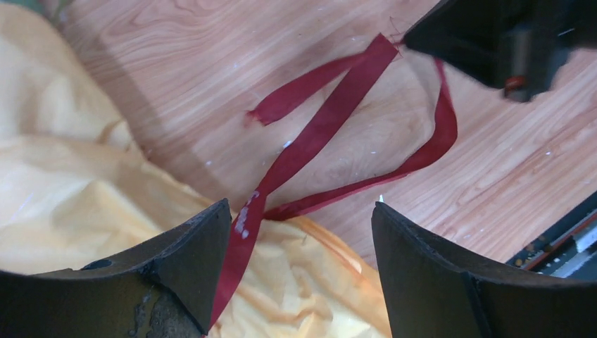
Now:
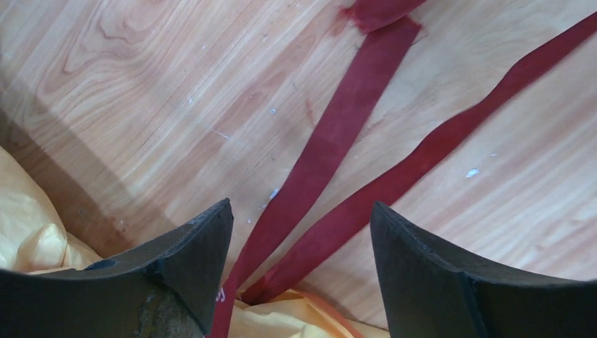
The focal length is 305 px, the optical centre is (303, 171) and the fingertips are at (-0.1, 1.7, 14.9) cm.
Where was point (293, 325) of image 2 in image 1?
[298, 234]
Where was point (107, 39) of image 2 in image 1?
[178, 8]
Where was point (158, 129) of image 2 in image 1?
[203, 81]
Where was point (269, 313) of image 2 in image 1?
[280, 224]
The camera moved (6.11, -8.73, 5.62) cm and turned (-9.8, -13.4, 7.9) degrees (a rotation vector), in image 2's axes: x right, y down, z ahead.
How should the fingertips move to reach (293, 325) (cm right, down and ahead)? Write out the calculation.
In image 1: (298, 234)
Lens distortion: small
With the camera's turn undone = (298, 234) rotated by (9.8, 13.4, -7.9) degrees = (375, 177)
Parallax in y = 177 - 325 = -148 px
Pixels from centre = 177 - 171 = 6 px
Depth = (focal length · move down - pixels from centre · move ahead) / parallax = (305 · (-8.73) - 6 · 5.62) / (-148) = (-2662.65 - 33.72) / (-148) = -2696.37 / (-148) = 18.2 cm
Right of the camera = (x - centre x) · depth / focal length = (293 - 303) · 18.2 / 305 = -0.6 cm
Down from the camera = (y - centre y) · depth / focal length = (325 - 171) · 18.2 / 305 = 9.2 cm
Offset = (right, down, depth) - fingertips = (-0.6, 9.2, 18.2) - (-0.1, 1.7, 14.9) = (-0.5, 7.5, 3.3) cm
Between the fingers? no
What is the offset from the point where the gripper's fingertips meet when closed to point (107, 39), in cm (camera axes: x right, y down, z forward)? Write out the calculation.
In image 1: (178, 8)
Lens distortion: small
With the camera's turn undone = (178, 8) rotated by (9.8, 13.4, -7.9) degrees = (222, -35)
Parallax in x = 222 - 107 = 115 px
Pixels from centre = 222 - 303 = -81 px
Depth = (focal length · move right - pixels from centre · move ahead) / parallax = (305 · 6.11 - (-81) · 5.62) / 115 = (1863.55 - (-455.22)) / 115 = 2318.77 / 115 = 20.2 cm
Right of the camera ≈ -13.2 cm
Down from the camera ≈ -8.9 cm
Offset = (right, down, depth) - fingertips = (-13.2, -8.9, 20.2) - (-0.1, 1.7, 14.9) = (-13.1, -10.6, 5.3) cm
Between the fingers? no
